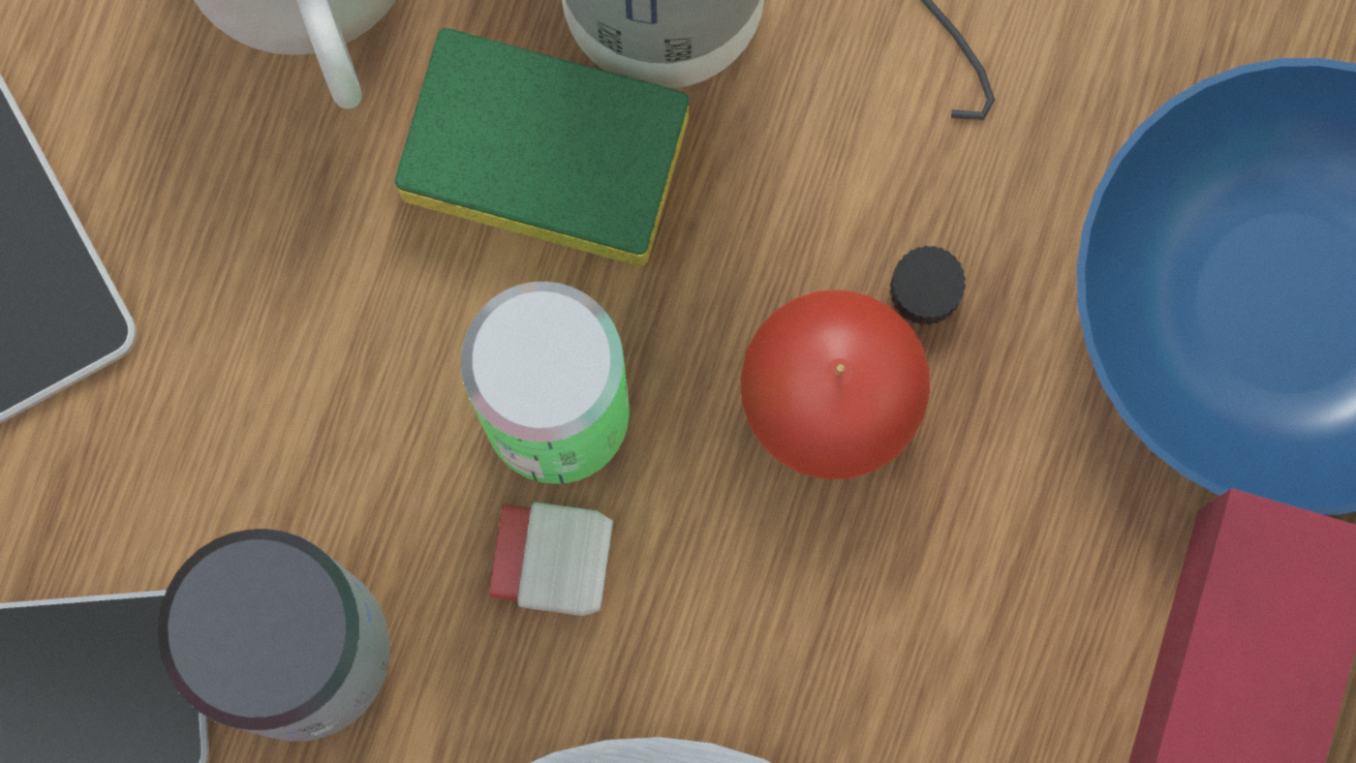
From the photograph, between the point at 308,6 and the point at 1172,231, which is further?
the point at 1172,231

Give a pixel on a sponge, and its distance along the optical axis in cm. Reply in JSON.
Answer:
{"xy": [542, 146], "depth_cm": 118.6}

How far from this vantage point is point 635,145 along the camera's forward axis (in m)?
1.19

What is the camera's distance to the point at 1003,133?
1217 millimetres

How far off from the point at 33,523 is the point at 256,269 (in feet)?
0.40

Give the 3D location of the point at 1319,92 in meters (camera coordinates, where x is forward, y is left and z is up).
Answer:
(1.188, -0.232, 0.105)

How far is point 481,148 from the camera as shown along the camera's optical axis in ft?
3.89

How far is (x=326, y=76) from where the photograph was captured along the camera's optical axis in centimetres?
113.9

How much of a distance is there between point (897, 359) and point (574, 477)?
0.13 m

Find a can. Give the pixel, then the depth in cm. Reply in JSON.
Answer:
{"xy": [547, 381], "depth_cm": 106.9}

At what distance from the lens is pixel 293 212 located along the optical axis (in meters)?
1.21

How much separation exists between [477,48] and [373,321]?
0.11m

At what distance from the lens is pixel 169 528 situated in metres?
1.20

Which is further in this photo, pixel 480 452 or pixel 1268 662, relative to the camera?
pixel 480 452

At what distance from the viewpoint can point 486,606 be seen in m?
1.19

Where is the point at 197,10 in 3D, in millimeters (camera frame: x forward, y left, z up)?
(1224, 179, 138)

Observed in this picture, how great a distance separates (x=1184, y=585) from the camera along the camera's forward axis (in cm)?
117.5

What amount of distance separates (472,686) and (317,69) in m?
0.24
